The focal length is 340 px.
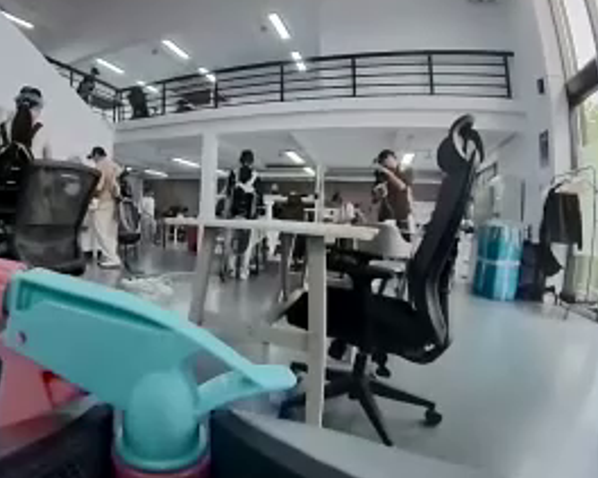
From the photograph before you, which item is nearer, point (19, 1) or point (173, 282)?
point (173, 282)

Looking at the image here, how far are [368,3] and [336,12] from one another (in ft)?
1.886

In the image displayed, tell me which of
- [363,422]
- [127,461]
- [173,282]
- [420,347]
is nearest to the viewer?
[127,461]

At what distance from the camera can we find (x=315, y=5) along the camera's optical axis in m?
6.154

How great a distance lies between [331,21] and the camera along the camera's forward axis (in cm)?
586.1

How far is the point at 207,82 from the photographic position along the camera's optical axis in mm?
6451

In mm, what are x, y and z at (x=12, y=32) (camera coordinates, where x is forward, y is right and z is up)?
(2663, -3070, 2540)

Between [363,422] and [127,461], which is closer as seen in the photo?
[127,461]

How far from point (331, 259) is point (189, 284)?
2635 millimetres

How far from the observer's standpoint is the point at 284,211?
4939 millimetres

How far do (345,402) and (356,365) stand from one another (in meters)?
0.242

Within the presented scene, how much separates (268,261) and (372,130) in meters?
2.763

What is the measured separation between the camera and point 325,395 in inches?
50.90

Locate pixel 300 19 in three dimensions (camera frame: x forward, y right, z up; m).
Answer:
(6.413, 0.280, 4.330)

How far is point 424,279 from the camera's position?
45.02 inches

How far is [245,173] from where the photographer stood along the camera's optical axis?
3.763 m

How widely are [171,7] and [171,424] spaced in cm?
821.3

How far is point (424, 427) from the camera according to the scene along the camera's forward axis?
1.326m

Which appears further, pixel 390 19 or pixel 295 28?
pixel 295 28

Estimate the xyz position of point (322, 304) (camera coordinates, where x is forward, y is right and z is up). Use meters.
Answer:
(0.933, 0.066, -0.172)

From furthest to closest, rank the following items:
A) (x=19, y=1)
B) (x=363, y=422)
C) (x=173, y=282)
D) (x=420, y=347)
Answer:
(x=19, y=1) > (x=173, y=282) > (x=363, y=422) > (x=420, y=347)

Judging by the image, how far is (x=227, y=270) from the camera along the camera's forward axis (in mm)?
3981

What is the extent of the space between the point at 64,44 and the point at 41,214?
7.974 metres
